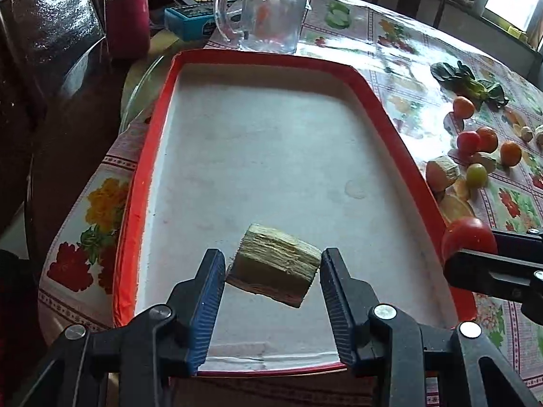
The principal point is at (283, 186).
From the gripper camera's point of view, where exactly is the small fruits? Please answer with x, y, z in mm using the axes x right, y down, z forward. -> (276, -53, 296)
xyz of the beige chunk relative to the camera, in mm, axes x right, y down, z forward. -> (1, 35, 111)
